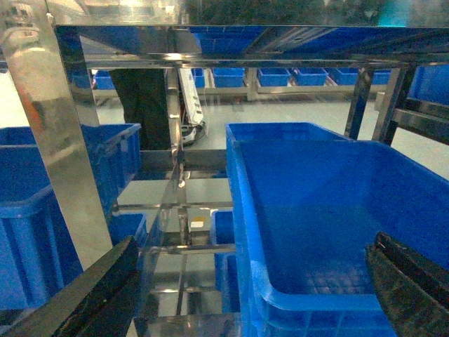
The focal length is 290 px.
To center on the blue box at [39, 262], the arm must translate left.
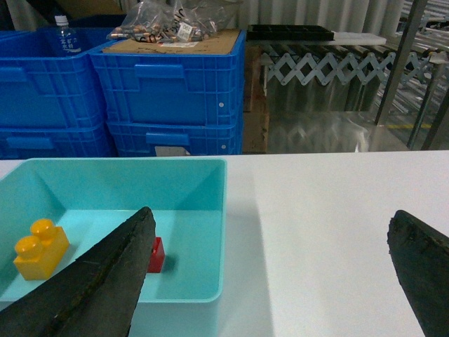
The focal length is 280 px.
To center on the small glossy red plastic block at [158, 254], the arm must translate left.
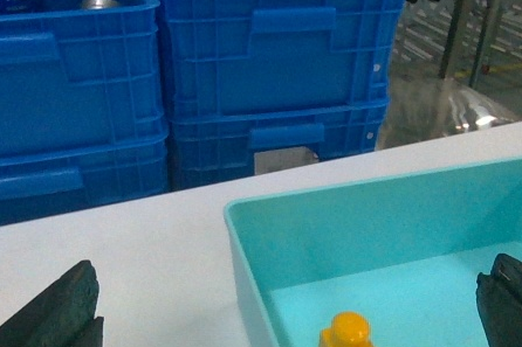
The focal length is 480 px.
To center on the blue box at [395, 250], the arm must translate right.
